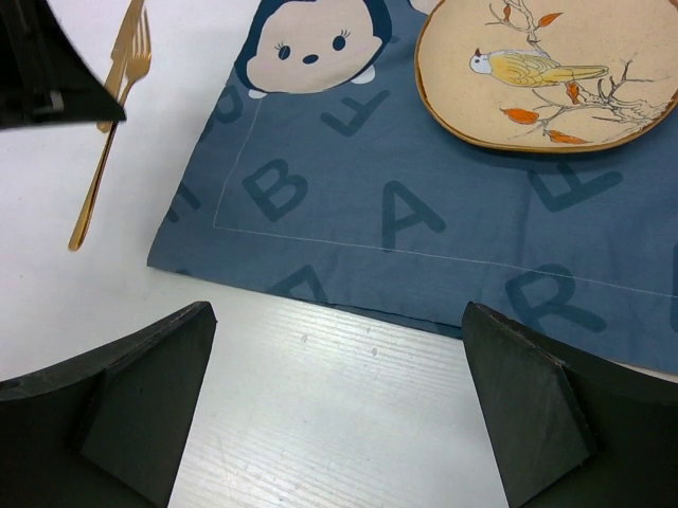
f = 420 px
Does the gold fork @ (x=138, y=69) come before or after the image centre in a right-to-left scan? after
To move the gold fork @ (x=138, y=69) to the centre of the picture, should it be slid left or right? right
